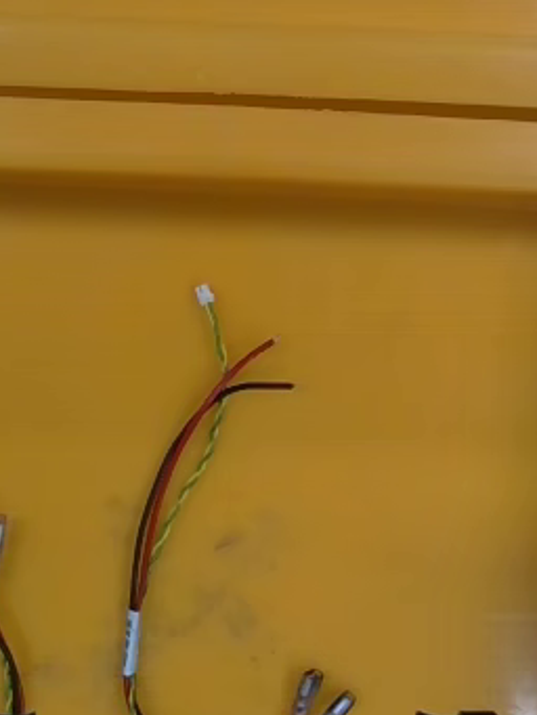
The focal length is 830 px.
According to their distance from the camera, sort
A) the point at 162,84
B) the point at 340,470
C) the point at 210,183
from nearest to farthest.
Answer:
the point at 162,84 < the point at 210,183 < the point at 340,470

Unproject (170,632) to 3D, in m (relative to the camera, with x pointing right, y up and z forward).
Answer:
(-0.032, -0.090, 0.273)

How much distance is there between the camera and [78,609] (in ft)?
0.882

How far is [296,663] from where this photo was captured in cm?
27.9

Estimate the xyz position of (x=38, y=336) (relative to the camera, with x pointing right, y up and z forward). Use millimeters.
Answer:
(-70, 6, 249)

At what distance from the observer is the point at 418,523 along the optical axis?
0.271 meters

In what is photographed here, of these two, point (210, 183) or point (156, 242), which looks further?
point (156, 242)

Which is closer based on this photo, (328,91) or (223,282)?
(328,91)

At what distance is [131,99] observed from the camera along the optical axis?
0.178 metres

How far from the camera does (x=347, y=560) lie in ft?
0.894

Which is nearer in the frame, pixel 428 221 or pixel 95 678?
pixel 428 221

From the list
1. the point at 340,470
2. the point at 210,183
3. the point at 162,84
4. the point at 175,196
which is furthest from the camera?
the point at 340,470

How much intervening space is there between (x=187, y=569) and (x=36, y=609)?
5.1cm

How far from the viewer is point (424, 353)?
26.0cm

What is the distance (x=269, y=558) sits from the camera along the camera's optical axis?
0.886 feet

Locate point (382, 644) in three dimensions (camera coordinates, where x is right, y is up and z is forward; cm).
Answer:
(3.8, -9.6, 28.0)

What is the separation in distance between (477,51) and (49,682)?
0.757 feet

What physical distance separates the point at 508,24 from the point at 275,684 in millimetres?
220

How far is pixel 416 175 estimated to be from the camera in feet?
0.607

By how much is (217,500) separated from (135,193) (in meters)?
0.099

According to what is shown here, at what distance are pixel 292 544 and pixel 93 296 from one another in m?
0.101

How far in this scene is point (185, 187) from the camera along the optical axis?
9.55 inches

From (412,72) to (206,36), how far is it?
4.5cm
